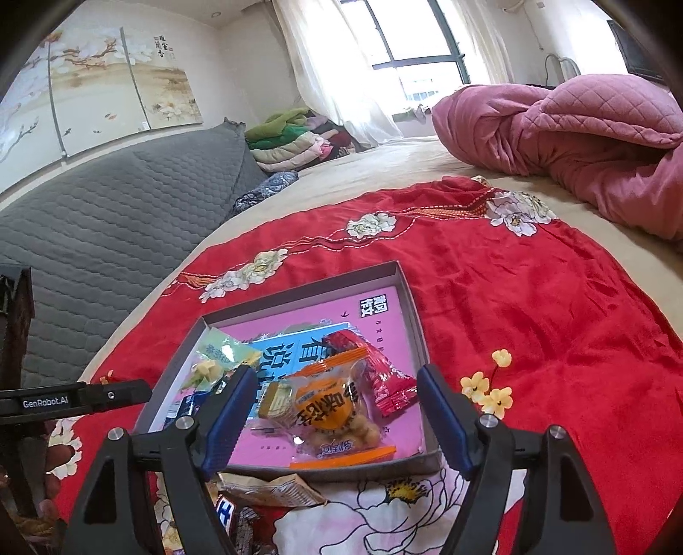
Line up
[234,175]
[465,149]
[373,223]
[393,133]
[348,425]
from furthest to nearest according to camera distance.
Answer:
1. [393,133]
2. [234,175]
3. [465,149]
4. [373,223]
5. [348,425]

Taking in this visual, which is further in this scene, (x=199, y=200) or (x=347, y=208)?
(x=199, y=200)

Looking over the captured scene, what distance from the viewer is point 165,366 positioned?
308 millimetres

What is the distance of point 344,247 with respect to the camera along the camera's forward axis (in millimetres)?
423

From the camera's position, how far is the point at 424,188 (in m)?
0.449

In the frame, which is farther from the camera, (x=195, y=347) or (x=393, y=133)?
(x=393, y=133)

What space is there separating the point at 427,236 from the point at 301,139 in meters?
1.657

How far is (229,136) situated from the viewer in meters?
1.390

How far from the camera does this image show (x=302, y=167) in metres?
1.671

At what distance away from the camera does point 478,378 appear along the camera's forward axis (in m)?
0.171

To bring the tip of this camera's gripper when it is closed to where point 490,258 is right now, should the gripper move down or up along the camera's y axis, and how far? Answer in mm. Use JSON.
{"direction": "up", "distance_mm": 86}

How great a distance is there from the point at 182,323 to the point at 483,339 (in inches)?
18.58

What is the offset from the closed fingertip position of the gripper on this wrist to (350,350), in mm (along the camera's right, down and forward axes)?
(8, 3, 70)

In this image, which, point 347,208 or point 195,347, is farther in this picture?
point 347,208

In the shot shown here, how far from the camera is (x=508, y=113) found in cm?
41.3

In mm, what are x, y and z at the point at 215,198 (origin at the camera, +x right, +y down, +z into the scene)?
(-614, -503, 1140)

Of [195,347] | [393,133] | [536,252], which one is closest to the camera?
[536,252]

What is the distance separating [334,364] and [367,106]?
266.5cm

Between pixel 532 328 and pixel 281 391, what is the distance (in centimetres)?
22.3

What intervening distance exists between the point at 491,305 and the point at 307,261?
293mm

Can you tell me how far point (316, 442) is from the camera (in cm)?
15.8

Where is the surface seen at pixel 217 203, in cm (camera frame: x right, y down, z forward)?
(-60.0, -47.5, 114.5)

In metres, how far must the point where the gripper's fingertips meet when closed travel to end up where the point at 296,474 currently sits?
0.075

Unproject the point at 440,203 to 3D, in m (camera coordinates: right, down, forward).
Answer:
(0.182, -0.170, 0.422)

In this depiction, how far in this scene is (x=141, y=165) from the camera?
0.734 m

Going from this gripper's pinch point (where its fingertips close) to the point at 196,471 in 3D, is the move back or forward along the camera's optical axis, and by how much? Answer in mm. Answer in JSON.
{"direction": "back", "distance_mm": 76}

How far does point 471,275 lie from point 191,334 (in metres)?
0.376
